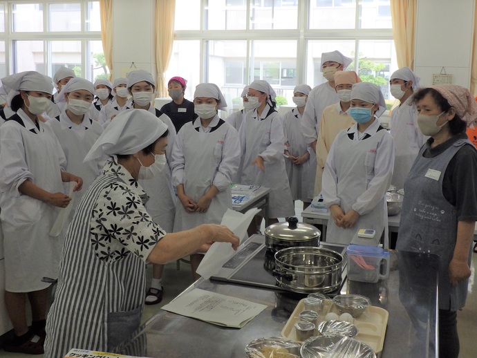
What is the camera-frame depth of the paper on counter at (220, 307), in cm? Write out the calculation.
Opposite edges: (161, 308), (266, 306)
Physical size across the view ≈ 32.4 cm
Size in the image = √((266 − 161)² + (308 − 306)²) = 105 px
Focal length ≈ 510 px
Distance = focal length × physical size / size in the image = 510 × 32.4 / 105 = 157.4 cm
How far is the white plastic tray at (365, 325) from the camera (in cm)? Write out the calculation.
Opposite edges: (290, 315), (386, 332)
Physical size across the view ≈ 28.1 cm
Size in the image = √((386 − 290)² + (332 − 315)²) = 97 px
Distance = focal length × physical size / size in the image = 510 × 28.1 / 97 = 147.7 cm
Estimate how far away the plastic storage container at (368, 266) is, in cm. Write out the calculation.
Opposite edges: (347, 262), (389, 262)
Physical size across the view ≈ 15.5 cm
Size in the image = 389 − 347 = 42 px
Distance = focal length × physical size / size in the image = 510 × 15.5 / 42 = 188.2 cm
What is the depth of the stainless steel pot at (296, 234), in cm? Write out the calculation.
Opposite edges: (265, 238), (320, 232)
Physical size across the view ≈ 22.0 cm
Size in the image = √((320 − 265)² + (238 − 232)²) = 55 px
Distance = focal length × physical size / size in the image = 510 × 22.0 / 55 = 204.0 cm
